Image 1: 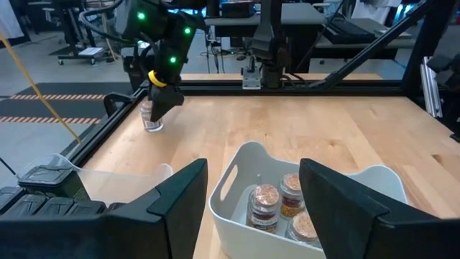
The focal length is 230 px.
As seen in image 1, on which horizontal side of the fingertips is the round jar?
left
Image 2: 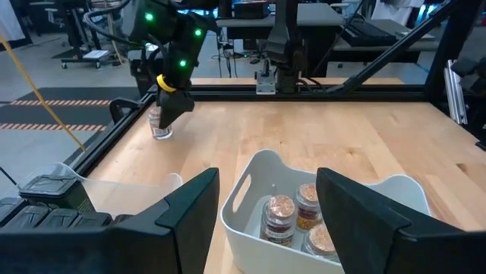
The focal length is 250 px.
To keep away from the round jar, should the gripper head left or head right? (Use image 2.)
right
